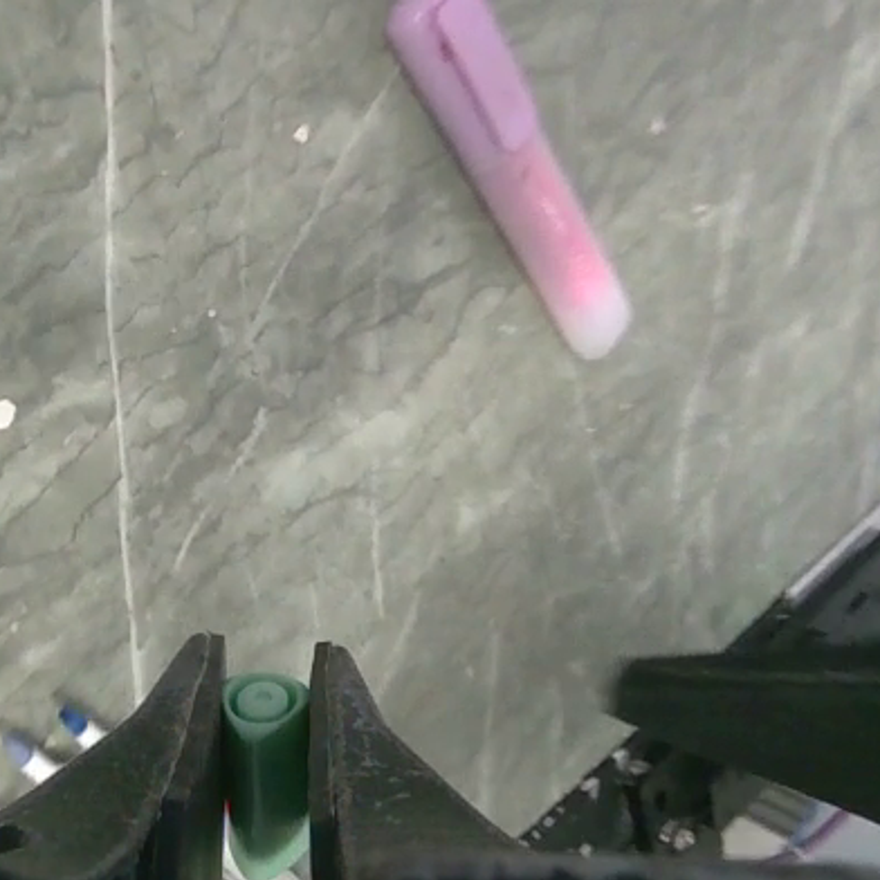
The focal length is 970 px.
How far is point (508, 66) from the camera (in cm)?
23.8
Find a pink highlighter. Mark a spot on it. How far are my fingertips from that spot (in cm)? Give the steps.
Where the fingertips would meet: at (279, 658), depth ≈ 14.9 cm
Pink highlighter: at (470, 99), depth ≈ 23.8 cm
Forward = object depth − fingertip depth = 23.8 − 14.9 = 8.9 cm
Right of the fingertips ≈ 4.3 cm
Down from the fingertips ≈ -12.7 cm
Distance = √(forward² + right² + down²) = √(8.9² + 4.3² + (-12.7)²) = 16.1 cm
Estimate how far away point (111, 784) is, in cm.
8.9
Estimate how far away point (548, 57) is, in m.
0.268
